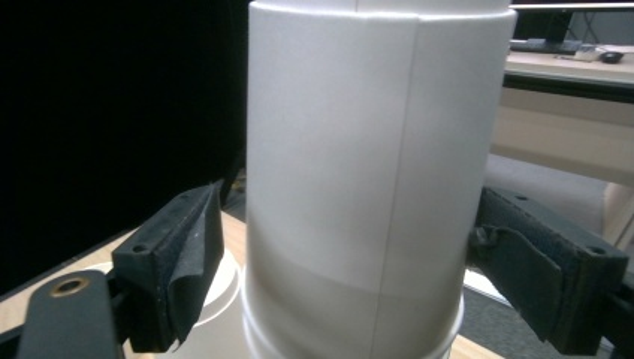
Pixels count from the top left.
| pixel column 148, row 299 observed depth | 0.07 m |
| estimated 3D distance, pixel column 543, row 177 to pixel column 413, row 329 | 2.13 m |
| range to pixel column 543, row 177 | 1.82 m |
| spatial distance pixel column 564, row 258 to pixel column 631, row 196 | 1.70 m |
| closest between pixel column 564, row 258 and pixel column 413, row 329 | Pixel column 564, row 258 |
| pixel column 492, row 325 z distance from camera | 1.13 m |
